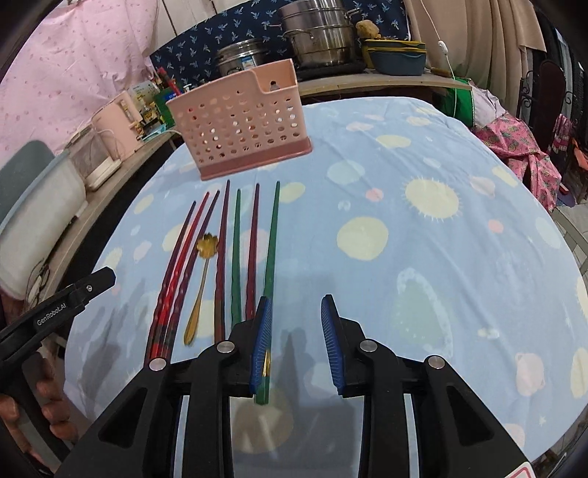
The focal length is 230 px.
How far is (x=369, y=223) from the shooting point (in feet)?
0.660

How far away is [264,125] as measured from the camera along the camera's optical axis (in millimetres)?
281

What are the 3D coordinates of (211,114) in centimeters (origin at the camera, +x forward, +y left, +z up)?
(25.7, 11.5, 18.0)

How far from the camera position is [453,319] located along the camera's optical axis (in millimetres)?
126

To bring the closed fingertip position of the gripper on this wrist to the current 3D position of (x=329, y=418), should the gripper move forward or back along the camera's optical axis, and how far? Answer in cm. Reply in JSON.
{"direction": "back", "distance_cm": 2.0}

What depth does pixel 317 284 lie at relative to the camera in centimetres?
17.4

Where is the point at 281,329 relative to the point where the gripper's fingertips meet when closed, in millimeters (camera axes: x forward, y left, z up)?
(28, 11, -23)

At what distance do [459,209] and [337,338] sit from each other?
0.193 meters

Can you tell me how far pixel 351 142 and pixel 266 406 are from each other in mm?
337

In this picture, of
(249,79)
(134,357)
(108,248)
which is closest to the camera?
(134,357)

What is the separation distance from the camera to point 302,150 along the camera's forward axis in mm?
316

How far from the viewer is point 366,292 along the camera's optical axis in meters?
0.160

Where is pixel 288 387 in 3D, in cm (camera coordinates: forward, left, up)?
(12.8, 0.4, -9.1)

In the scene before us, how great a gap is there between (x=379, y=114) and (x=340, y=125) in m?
0.102

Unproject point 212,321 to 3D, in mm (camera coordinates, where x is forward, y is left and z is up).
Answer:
(174, 69, -62)

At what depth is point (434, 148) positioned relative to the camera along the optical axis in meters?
0.259

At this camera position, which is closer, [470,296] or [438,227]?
[470,296]

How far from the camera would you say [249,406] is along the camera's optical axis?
0.404ft

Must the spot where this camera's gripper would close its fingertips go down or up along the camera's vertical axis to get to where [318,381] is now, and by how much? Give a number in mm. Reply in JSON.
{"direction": "down", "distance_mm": 49}

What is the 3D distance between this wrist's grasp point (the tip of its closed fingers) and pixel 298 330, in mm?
33

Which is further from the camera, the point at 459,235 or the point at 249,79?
the point at 249,79

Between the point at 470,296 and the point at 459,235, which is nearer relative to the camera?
the point at 470,296

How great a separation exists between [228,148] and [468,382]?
1.224ft

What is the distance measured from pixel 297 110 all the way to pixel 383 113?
0.225m

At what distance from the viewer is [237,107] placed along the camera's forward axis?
25.3cm

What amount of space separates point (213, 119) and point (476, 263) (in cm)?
34.3

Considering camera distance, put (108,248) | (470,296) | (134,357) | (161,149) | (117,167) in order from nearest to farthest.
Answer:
(470,296)
(134,357)
(108,248)
(117,167)
(161,149)
